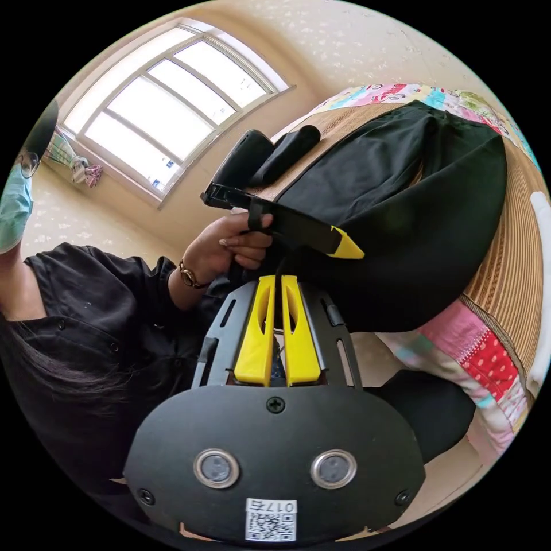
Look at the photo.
The camera's distance to pixel 256,188 comes out to 55.4 cm.
